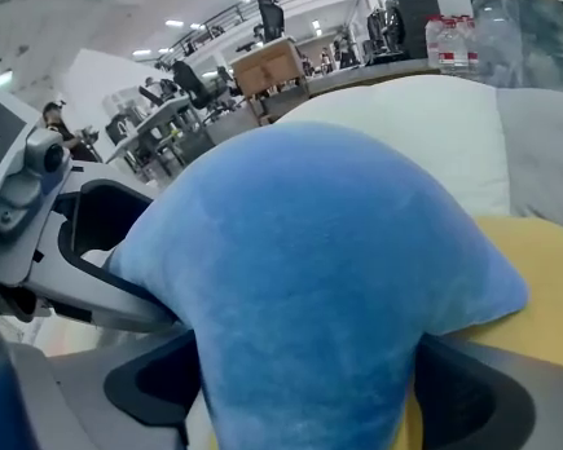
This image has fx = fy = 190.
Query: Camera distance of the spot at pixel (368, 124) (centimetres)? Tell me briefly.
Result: Maybe 31.7 cm.
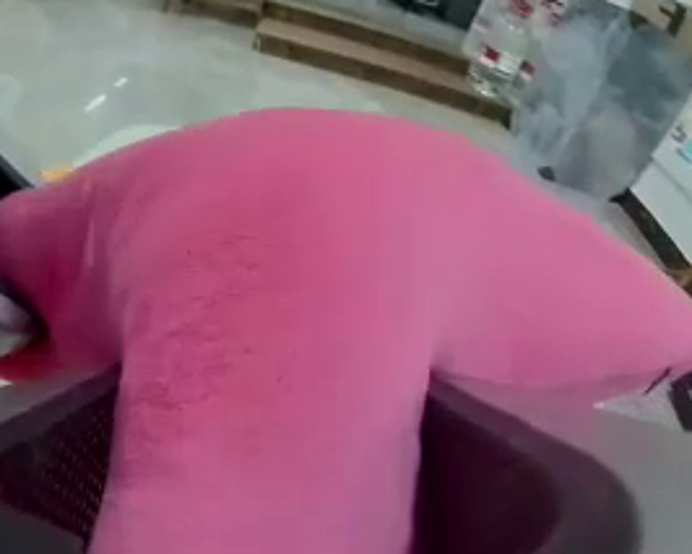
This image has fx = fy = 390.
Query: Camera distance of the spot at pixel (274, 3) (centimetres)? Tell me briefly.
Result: Maybe 176.5 cm.
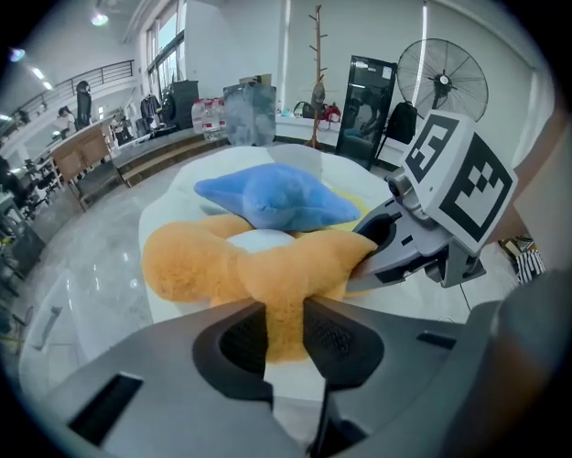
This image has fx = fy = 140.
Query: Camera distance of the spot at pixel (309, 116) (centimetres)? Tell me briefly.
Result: Maybe 152.6 cm.
